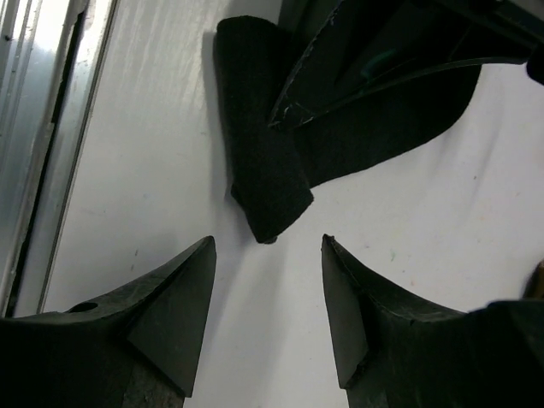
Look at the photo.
the point at column 342, row 21 depth from viewpoint	12.8 centimetres
the point at column 127, row 159 depth from viewpoint	15.7 centimetres
the point at column 26, row 202 depth from viewpoint	14.3 centimetres
the point at column 38, row 59 depth from viewpoint	13.3 centimetres
the point at column 430, row 209 depth from viewpoint	26.2 centimetres
